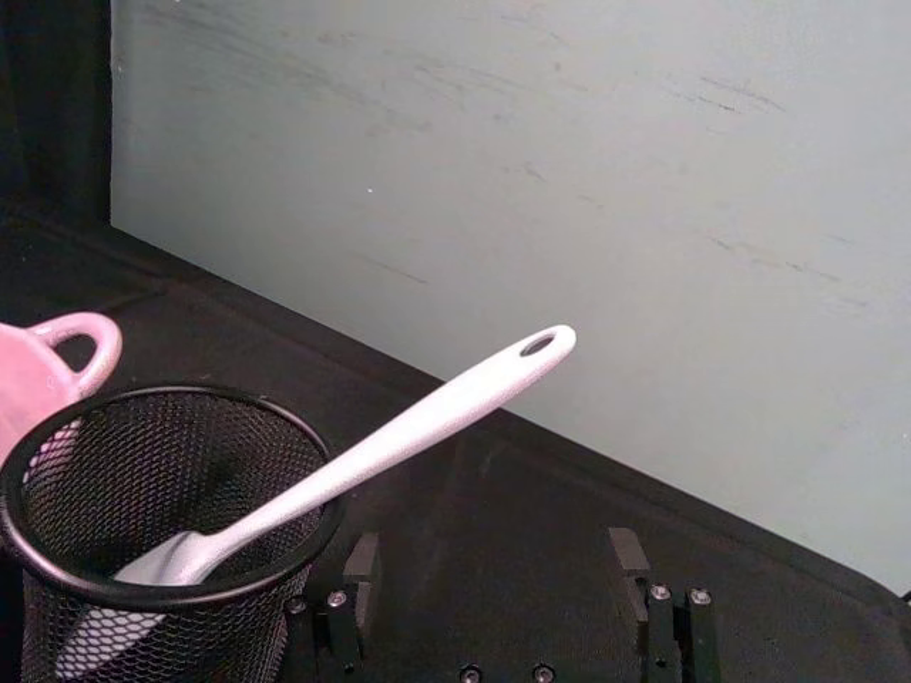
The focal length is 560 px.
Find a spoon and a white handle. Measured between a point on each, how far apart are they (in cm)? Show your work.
Spoon: pixel (181, 561), depth ~ 19.1 cm
White handle: pixel (510, 370), depth ~ 15.4 cm
Gap across the image ~ 12.8 cm
Depth gap = 19.1 - 15.4 = 3.7 cm
Distance = sqrt(gap across the image**2 + depth gap**2) = sqrt(12.8**2 + 3.7**2) = 13.3 cm
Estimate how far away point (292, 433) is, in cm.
20.3
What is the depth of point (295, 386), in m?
0.382
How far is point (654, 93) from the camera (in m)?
0.605
